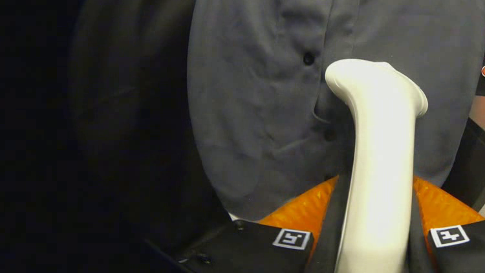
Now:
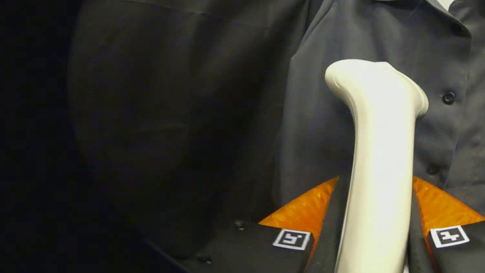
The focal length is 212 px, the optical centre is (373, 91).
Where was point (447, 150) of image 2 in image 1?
[318, 38]
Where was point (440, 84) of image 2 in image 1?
out of view
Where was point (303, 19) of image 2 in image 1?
out of view
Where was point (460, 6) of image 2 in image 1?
out of view
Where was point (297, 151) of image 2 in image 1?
[199, 59]
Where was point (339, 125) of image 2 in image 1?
[231, 30]
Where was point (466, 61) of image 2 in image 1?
out of view
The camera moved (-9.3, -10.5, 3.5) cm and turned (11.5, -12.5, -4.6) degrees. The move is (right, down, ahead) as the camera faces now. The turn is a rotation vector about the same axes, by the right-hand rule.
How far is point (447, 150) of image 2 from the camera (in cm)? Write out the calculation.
Match in image 1: (318, 38)
Lens distortion: too large to triangulate
Depth ≈ 22.9 cm
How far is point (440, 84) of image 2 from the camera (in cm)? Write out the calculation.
Match in image 1: out of view, so can't triangulate
Depth ≈ 24.5 cm
